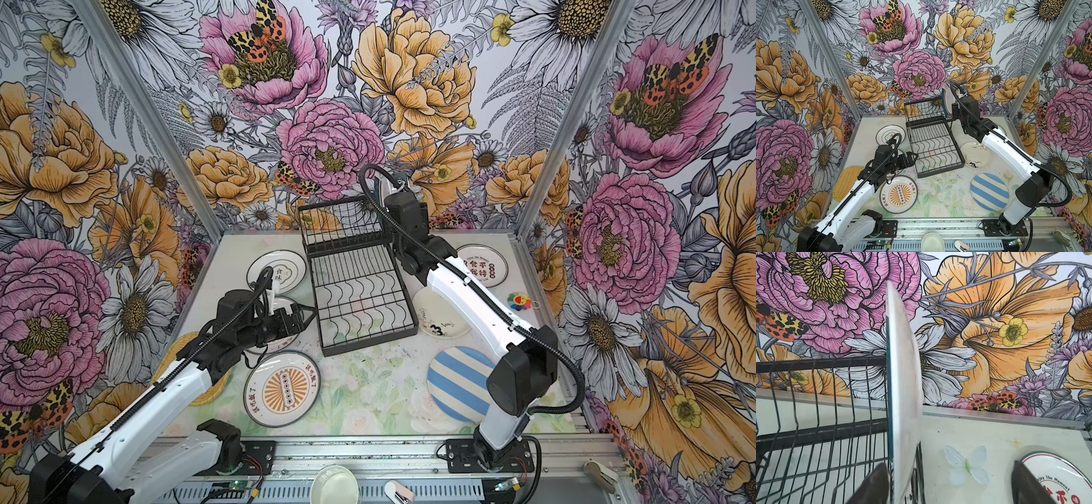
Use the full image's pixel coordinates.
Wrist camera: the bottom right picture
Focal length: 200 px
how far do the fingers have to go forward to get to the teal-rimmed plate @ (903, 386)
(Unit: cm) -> about 4.3 cm
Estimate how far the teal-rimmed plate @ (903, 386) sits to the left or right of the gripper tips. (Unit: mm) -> 28 mm to the left
